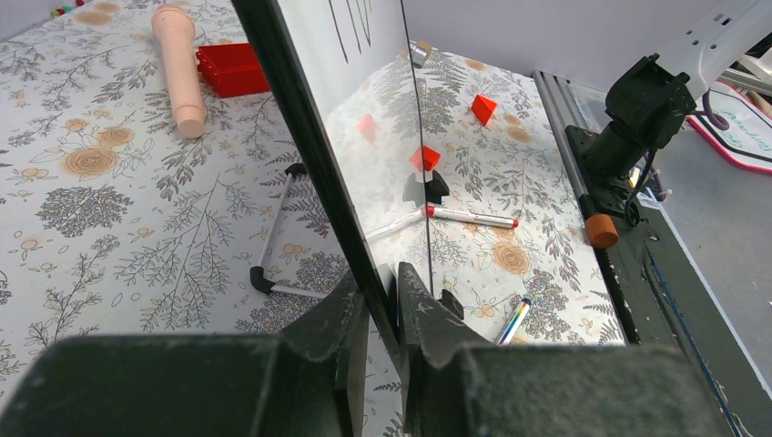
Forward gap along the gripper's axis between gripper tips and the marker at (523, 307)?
8.8 centimetres ahead.

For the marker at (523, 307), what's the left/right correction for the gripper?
Around 12.6 centimetres right.

